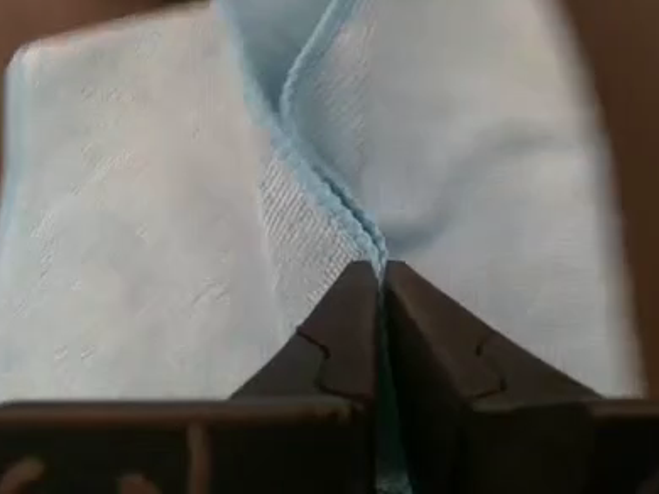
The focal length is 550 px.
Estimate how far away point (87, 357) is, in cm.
16.0
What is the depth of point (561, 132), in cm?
15.6
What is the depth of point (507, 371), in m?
0.063
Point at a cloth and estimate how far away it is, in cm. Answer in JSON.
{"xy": [281, 131], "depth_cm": 16.7}
